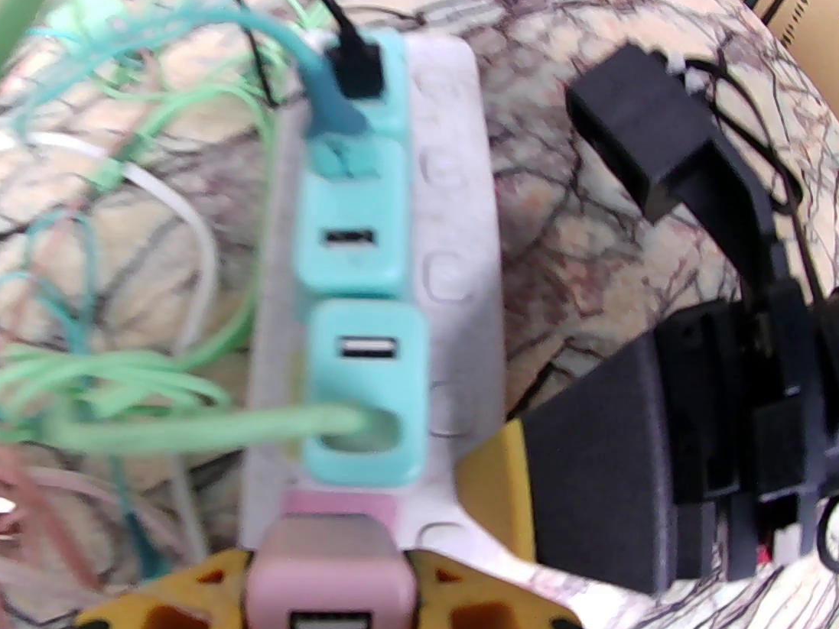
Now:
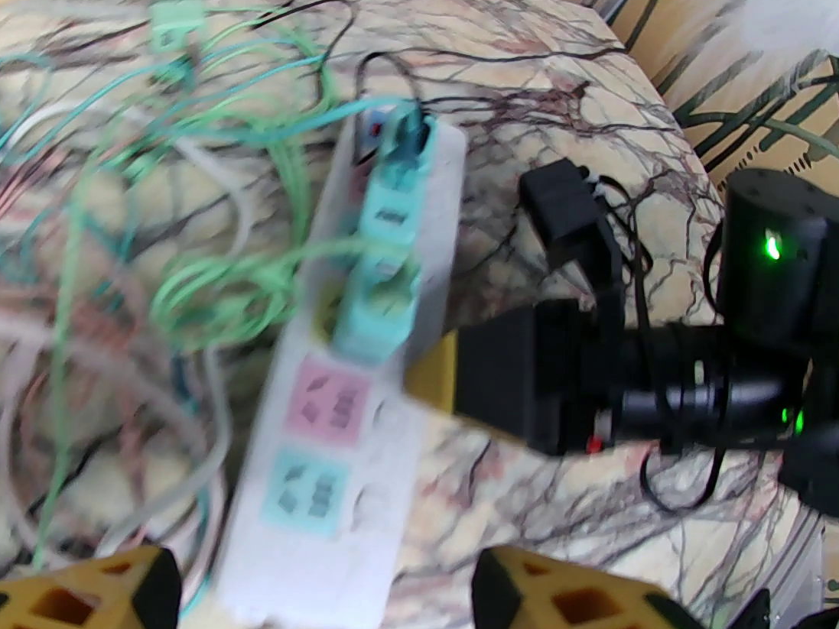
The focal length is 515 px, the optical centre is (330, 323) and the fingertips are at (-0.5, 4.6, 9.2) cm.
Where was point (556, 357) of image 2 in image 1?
[702, 431]
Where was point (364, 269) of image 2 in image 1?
[316, 354]
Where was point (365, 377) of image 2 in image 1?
[391, 494]
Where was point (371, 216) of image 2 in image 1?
[312, 244]
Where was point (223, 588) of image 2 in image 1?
out of view
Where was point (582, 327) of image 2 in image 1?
[742, 364]
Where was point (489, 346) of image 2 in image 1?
[582, 438]
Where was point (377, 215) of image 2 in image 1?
[323, 238]
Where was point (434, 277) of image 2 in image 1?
[474, 287]
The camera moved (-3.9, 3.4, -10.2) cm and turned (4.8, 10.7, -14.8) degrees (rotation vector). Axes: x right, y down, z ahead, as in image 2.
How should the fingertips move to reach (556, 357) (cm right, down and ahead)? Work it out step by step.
In image 1: (702, 431)
Lens distortion: too large to triangulate
Estimated depth ≈ 19.6 cm
Right of the camera ≈ 9.3 cm
Down from the camera ≈ 1.4 cm
Offset = (right, down, depth) - fingertips = (9.3, 1.4, 19.6) - (-0.5, 4.6, 9.2) = (9.8, -3.2, 10.4) cm
Between the fingers? no
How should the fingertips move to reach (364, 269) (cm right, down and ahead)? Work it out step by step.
In image 1: (316, 354)
Lens distortion: small
Without the rotation = (316, 354) rotated by (-4.8, -10.7, 14.8) degrees = (205, 381)
Parallax in x = 205 - 364 = -159 px
Pixels from centre = 205 - 330 = -125 px
Depth = (focal length × move right - pixels from centre × move ahead) / parallax = (515 × (-3.9) - (-125) × (-10.2)) / (-159) = (-2008.5 - 1275) / (-159) = -3283.5 / (-159) = 20.7 cm
Right of the camera = (x - centre x) × depth / focal length = (364 - 330) × 20.7 / 515 = 1.4 cm
Down from the camera = (y - centre y) × depth / focal length = (269 - 323) × 20.7 / 515 = -2.2 cm
Offset = (right, down, depth) - fingertips = (1.4, -2.2, 20.7) - (-0.5, 4.6, 9.2) = (1.9, -6.8, 11.5) cm
Between the fingers? no
